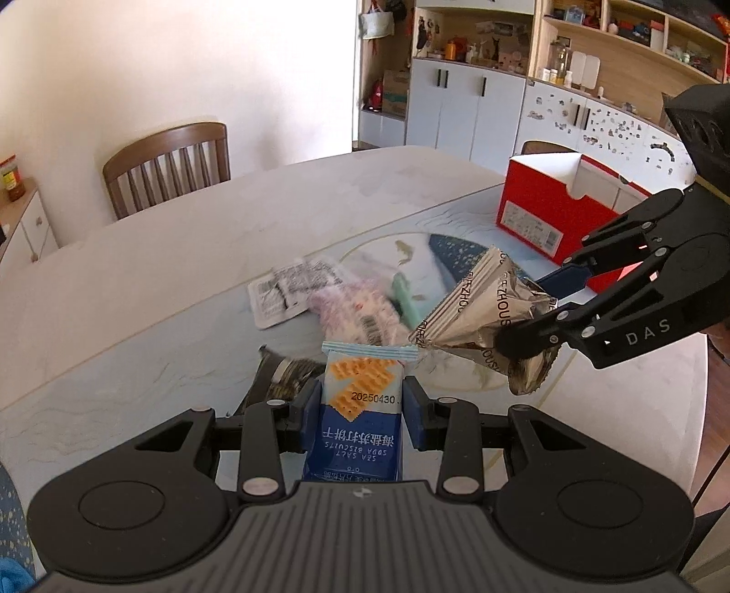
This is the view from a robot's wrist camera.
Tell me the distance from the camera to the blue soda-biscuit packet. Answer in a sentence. The z-distance from the camera to the blue soda-biscuit packet is 5.5 in.
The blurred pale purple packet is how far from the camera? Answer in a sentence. In camera coordinates, the blurred pale purple packet has a depth of 10.5 in.
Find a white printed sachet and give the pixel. (287, 292)
